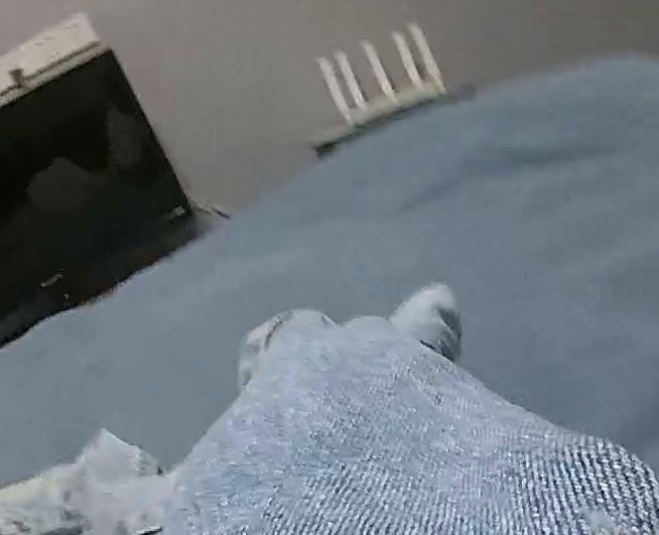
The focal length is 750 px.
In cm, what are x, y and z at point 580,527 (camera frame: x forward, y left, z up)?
(7.1, -2.6, -2.6)

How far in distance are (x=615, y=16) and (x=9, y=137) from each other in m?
1.701

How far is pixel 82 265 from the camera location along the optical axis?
5.911 ft

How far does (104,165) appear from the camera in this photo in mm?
1786

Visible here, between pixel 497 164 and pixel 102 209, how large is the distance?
50.69 inches

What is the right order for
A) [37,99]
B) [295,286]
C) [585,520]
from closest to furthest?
[585,520] → [295,286] → [37,99]

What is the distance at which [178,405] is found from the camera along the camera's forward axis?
51.4 centimetres

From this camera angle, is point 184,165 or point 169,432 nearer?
point 169,432

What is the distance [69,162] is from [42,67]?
272 millimetres

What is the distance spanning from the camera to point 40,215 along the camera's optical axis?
1.762 meters

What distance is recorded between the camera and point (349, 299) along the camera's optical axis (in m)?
0.584

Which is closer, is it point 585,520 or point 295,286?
point 585,520

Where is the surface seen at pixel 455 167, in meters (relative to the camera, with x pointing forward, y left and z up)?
(0.770, -0.130, 0.106)

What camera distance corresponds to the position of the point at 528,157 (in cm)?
70.8

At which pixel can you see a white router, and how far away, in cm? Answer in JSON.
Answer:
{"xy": [383, 74], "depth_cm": 194.8}

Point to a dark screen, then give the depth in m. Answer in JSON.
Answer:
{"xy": [24, 220], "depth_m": 1.754}

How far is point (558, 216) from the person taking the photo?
57.4 cm

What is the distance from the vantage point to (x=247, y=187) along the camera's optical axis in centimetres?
192.5

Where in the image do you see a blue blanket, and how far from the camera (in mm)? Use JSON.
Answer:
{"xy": [610, 220], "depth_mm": 528}

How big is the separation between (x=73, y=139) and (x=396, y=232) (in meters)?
1.296
